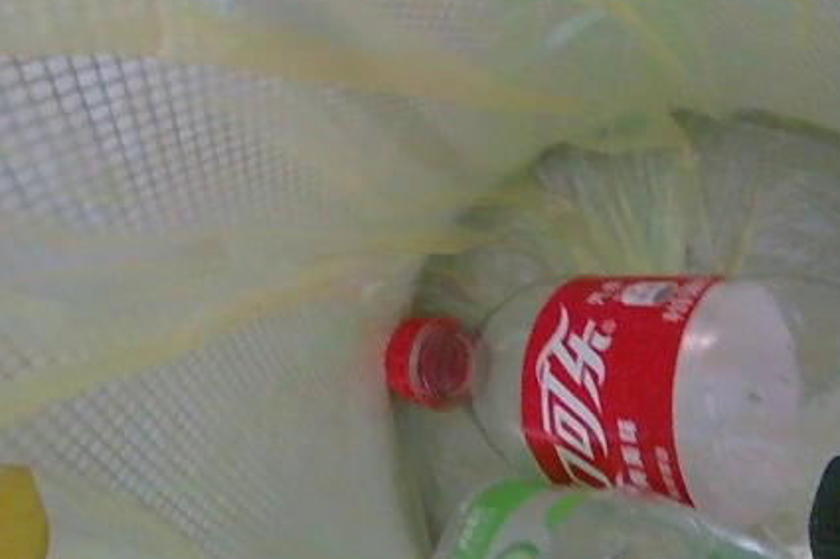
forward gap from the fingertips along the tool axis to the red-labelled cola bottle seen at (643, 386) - 0.073 metres
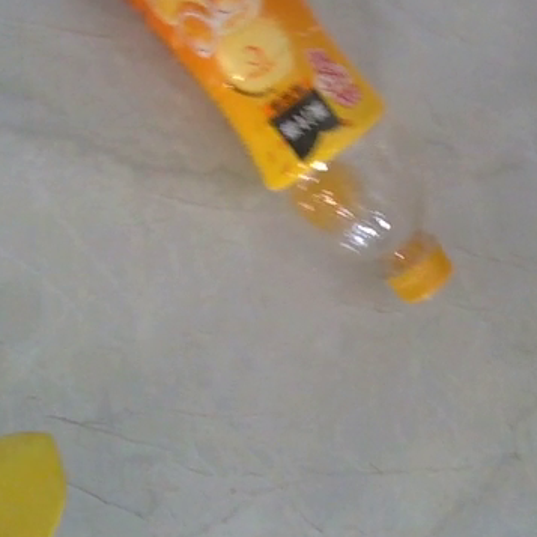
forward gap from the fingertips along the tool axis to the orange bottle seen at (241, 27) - 0.167 metres
